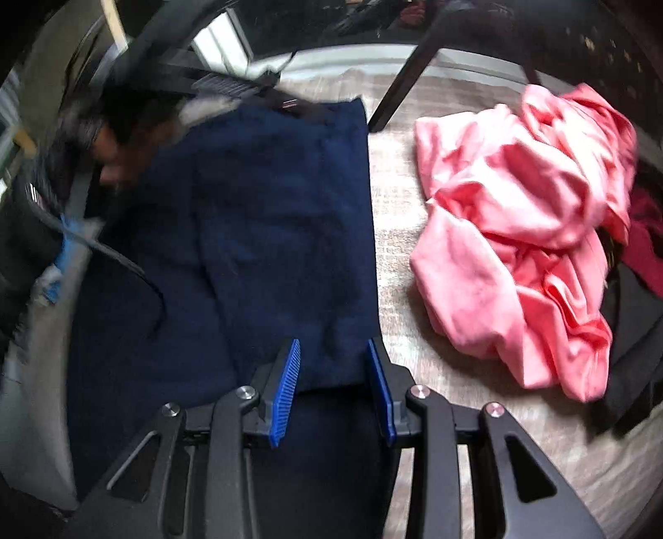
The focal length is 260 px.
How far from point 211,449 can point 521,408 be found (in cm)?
17.0

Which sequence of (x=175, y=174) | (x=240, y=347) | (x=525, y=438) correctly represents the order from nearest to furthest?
(x=525, y=438) → (x=240, y=347) → (x=175, y=174)

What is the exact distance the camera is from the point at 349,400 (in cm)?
13.5

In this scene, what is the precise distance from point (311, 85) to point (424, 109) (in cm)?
16.4

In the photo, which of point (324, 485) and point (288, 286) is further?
point (288, 286)

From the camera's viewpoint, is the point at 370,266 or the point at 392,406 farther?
the point at 370,266

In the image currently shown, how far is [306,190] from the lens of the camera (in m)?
0.19

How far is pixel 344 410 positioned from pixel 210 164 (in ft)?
0.79

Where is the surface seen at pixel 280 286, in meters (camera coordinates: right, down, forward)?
(-0.034, 0.011, 0.170)

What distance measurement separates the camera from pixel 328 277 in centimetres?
16.5

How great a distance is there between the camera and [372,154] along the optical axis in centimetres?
21.8

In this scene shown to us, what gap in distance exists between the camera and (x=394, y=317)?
158 millimetres

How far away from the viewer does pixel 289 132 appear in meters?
0.22

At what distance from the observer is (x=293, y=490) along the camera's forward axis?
0.368ft

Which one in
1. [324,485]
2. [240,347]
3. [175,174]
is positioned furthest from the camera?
[175,174]

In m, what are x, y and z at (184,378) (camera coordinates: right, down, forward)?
(-0.106, 0.077, 0.151)

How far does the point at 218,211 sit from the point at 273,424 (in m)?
0.18

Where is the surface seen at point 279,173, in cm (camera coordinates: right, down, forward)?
(-4.4, -8.1, 20.5)

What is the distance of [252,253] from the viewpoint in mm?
182

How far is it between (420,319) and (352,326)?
4.5 centimetres

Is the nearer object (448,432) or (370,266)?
(448,432)

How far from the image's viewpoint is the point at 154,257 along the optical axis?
0.645 feet

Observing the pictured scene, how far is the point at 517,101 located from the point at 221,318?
0.41 meters
